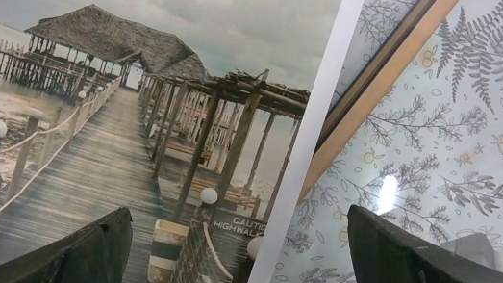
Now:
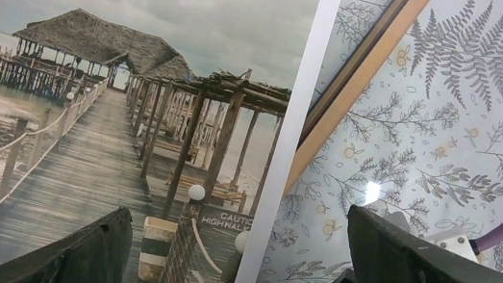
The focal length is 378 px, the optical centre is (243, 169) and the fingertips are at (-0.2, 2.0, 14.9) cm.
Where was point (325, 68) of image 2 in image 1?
[346, 69]
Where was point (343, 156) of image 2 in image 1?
[362, 161]
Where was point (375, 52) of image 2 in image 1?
[400, 52]
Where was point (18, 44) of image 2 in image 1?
[30, 41]
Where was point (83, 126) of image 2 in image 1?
[94, 126]
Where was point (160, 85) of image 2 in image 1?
[173, 84]
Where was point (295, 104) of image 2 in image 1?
[313, 106]
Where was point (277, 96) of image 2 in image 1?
[295, 98]
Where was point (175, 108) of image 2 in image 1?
[189, 108]
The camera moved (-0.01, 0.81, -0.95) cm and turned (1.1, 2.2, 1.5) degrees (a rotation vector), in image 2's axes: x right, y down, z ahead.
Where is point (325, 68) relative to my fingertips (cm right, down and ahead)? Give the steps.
Same point in image 1: (346, 69)
Lens distortion: small
Without the rotation = (346, 69) rotated by (-1.1, -2.2, -1.5) degrees = (328, 75)
Disparity in y = 75 - 68 = 7 px, too small to triangulate
Estimated depth: about 31.4 cm
Right of the camera = (x - centre x) * depth / focal length = (325 - 243) * 31.4 / 378 = 6.8 cm
Down from the camera = (y - centre y) * depth / focal length = (68 - 169) * 31.4 / 378 = -8.4 cm
Offset = (right, down, depth) - fingertips = (6.8, -8.4, 31.4) - (-0.2, 2.0, 14.9) = (7.0, -10.4, 16.5) cm
Between the fingers? no
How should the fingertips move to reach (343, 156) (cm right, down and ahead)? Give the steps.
Same point in image 1: (362, 161)
Lens distortion: small
Without the rotation = (362, 161) rotated by (-1.1, -2.2, -1.5) degrees = (346, 165)
Disparity in y = 165 - 156 = 9 px, too small to triangulate
Estimated depth: about 32.7 cm
Right of the camera = (x - centre x) * depth / focal length = (343 - 243) * 32.7 / 378 = 8.7 cm
Down from the camera = (y - centre y) * depth / focal length = (156 - 169) * 32.7 / 378 = -1.1 cm
Offset = (right, down, depth) - fingertips = (8.7, -1.1, 32.7) - (-0.2, 2.0, 14.9) = (8.9, -3.1, 17.8) cm
Between the fingers? no
